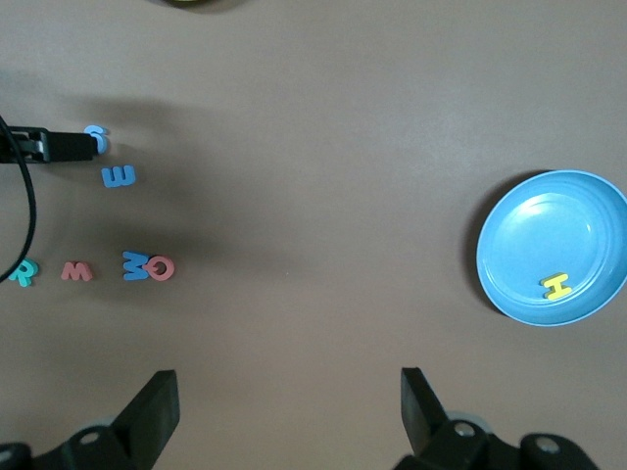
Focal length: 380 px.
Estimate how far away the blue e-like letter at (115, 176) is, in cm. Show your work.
Real span ≈ 4.0 cm
Opposite edges: (102, 178), (135, 174)
Span in the image = √((135 - 102)² + (178 - 174)²) = 33 px
Depth = focal length × real span / span in the image = 380 × 4.0 / 33 = 46.1 cm
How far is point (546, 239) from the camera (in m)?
0.476
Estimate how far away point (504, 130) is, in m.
0.455
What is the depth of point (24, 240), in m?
0.479
